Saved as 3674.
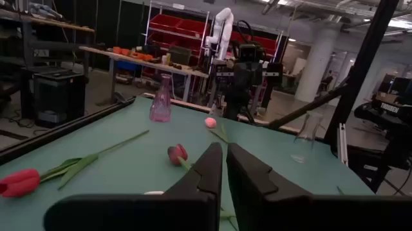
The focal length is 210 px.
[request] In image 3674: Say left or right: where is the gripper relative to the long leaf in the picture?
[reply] Right
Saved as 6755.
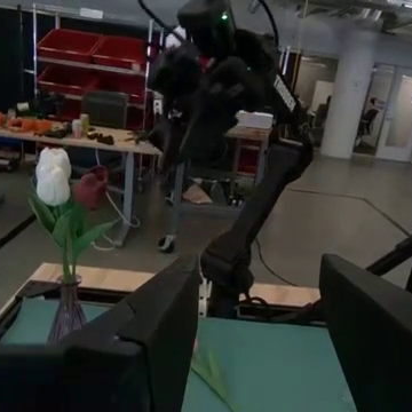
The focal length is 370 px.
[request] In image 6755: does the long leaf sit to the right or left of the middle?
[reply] Left
